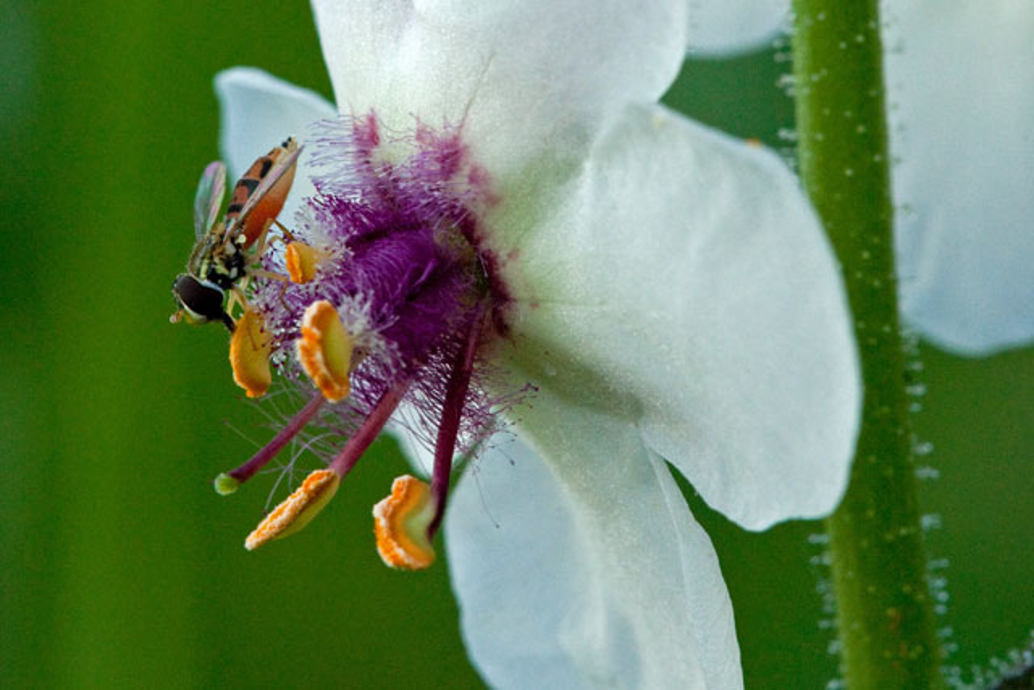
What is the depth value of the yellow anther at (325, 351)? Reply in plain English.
62 mm, roughly.
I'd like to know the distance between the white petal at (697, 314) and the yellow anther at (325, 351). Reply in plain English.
It comes to 11 mm.
